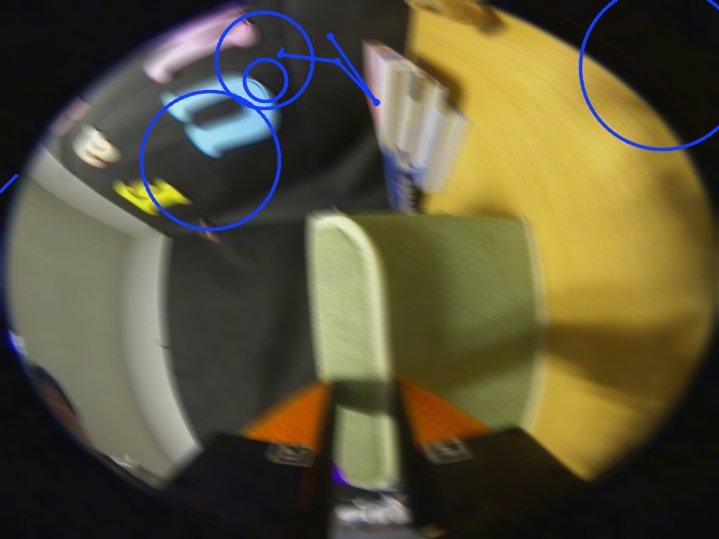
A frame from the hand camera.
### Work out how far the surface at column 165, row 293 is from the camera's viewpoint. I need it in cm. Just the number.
115.6

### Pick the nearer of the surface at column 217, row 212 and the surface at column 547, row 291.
surface at column 547, row 291

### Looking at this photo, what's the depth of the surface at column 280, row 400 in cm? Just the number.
89.7

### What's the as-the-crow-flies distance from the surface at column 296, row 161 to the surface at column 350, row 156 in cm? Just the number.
19.5

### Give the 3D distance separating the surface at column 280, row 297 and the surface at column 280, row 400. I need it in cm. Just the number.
53.7

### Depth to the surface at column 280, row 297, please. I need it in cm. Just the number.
103.0

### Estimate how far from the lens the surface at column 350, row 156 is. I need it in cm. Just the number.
77.3

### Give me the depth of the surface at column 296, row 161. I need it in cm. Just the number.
77.9

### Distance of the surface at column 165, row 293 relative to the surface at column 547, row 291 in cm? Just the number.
168.1

